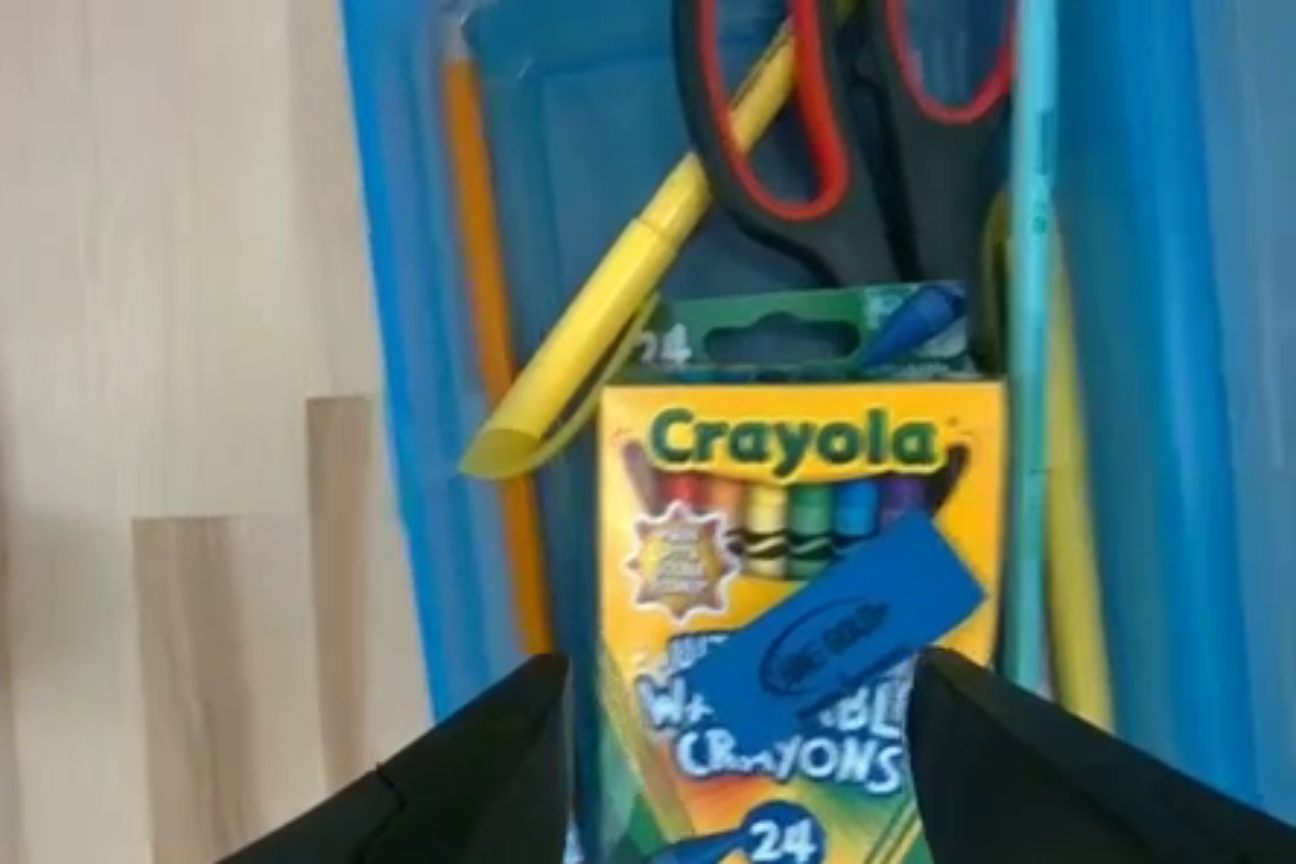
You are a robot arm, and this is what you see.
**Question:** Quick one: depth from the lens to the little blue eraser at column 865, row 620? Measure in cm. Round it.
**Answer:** Depth: 16 cm.

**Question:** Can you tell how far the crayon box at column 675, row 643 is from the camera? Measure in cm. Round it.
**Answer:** Approximately 18 cm.

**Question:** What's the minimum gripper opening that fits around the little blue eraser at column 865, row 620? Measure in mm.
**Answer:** Close to 20 mm.

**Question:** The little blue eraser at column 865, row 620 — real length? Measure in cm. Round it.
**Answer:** Probably 5 cm.

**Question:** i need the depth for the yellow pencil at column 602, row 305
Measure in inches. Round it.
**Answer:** I'd estimate 8 in.

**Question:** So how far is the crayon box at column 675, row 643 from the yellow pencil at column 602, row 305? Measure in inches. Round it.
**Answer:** About 3 in.

